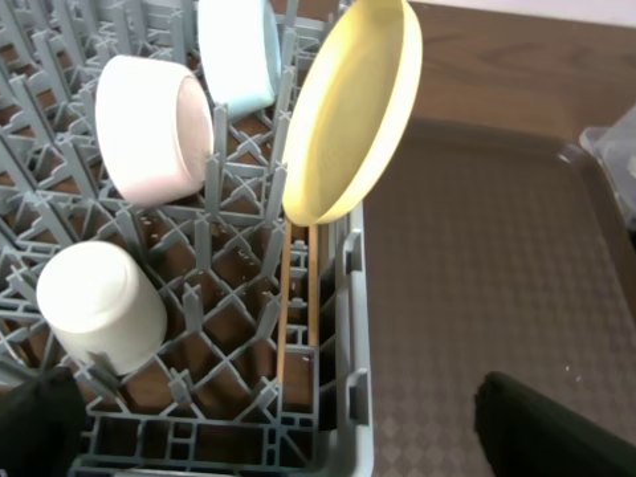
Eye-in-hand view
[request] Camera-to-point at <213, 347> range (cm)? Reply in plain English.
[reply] Relative to the camera, the point at <213, 347> sits at a depth of 32.7 cm.
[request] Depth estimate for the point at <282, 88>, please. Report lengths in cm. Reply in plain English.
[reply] The point at <282, 88> is at a depth of 38.4 cm.
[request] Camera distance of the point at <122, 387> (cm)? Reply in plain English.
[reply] The range from the camera to the point at <122, 387> is 30.8 cm.
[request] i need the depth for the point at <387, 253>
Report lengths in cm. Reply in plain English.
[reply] In this image, the depth of the point at <387, 253> is roughly 41.3 cm.
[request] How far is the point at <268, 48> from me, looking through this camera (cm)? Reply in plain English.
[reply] The camera sees the point at <268, 48> at a depth of 36.5 cm.
